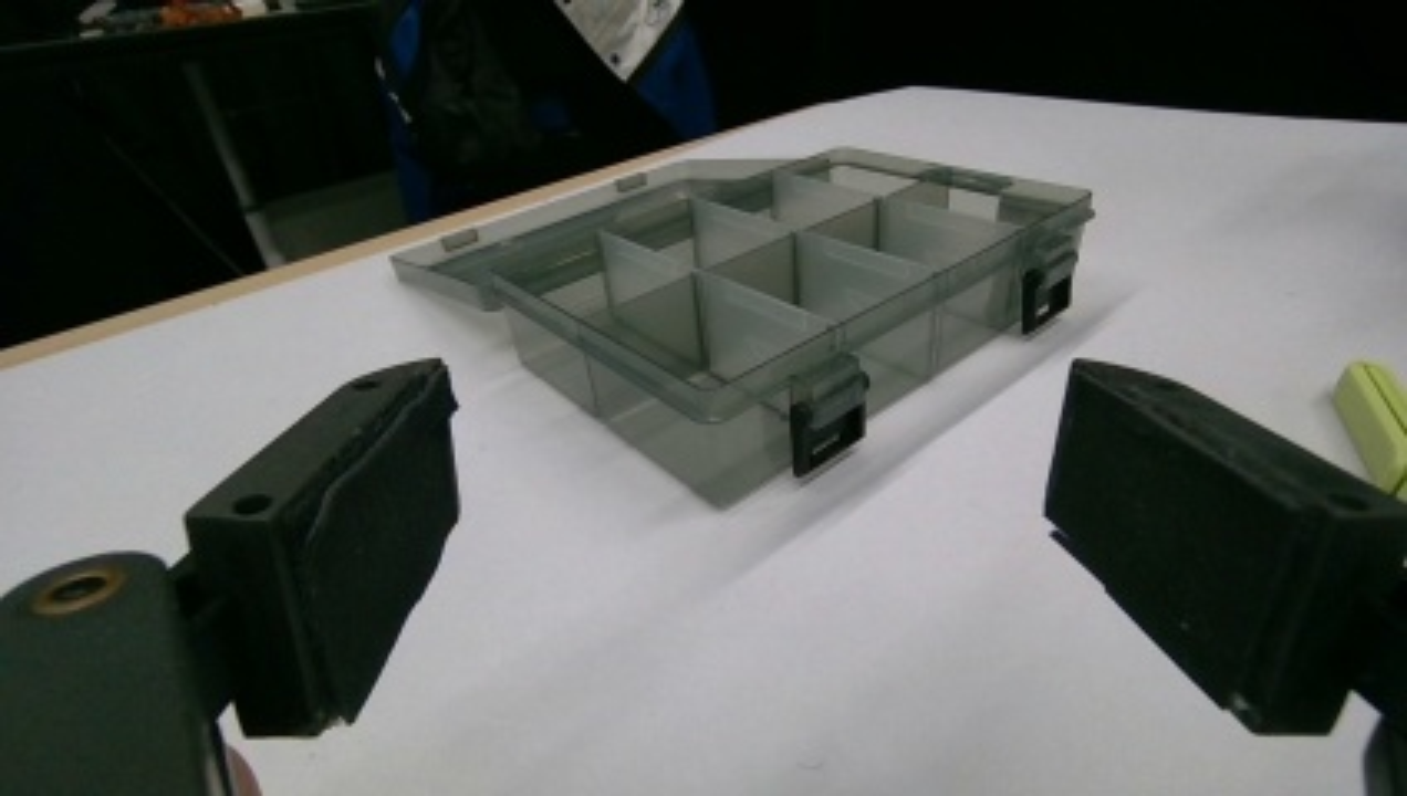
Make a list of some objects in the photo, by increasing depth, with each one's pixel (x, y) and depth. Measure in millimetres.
- yellow-green object: [1368, 399], 200 mm
- gray plastic compartment box: [738, 326], 239 mm

